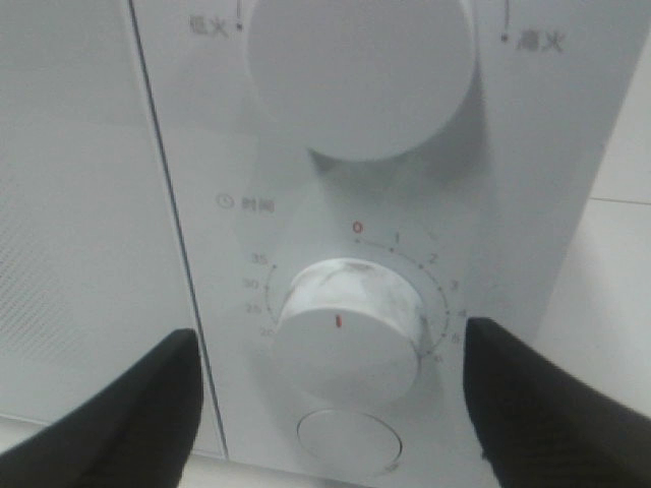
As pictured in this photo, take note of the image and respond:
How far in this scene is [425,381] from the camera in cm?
14.3

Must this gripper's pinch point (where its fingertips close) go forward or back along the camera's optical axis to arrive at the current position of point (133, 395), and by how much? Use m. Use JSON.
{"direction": "back", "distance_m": 0.029}

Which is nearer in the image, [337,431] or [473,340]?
[473,340]

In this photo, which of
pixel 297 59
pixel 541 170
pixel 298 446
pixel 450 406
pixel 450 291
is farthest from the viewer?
pixel 298 446

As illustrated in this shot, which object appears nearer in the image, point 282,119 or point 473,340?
point 282,119

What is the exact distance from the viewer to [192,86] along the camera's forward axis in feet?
0.337

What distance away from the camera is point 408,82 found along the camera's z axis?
3.11 inches

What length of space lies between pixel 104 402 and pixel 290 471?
0.118 m

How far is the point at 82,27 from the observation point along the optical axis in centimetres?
10.0

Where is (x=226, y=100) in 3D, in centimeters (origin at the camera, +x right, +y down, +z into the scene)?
(-2.0, -2.5, 10.3)

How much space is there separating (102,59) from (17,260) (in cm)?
7.4

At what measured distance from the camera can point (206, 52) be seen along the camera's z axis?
0.098 meters

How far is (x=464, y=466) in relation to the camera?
16.5cm

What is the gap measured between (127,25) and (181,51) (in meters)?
0.011

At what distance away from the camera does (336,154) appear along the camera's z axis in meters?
0.089

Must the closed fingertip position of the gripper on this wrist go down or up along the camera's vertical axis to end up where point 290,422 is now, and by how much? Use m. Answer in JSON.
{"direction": "down", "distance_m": 0.025}

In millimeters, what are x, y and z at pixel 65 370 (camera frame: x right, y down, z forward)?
(-88, 49, 173)

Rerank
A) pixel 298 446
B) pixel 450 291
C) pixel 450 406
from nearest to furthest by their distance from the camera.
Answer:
pixel 450 291 → pixel 450 406 → pixel 298 446

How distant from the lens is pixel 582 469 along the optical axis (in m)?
0.073

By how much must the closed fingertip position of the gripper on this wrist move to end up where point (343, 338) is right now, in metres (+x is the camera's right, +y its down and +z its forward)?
(-0.001, -0.014, -0.001)

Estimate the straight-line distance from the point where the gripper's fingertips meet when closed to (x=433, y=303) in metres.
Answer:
0.031

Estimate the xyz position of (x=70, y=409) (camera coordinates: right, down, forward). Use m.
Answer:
(-0.093, 0.067, 0.187)

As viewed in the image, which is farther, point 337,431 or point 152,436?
point 337,431

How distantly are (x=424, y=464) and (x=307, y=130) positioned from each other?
128mm

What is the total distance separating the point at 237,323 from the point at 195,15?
0.082 metres

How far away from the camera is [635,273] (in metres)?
0.310
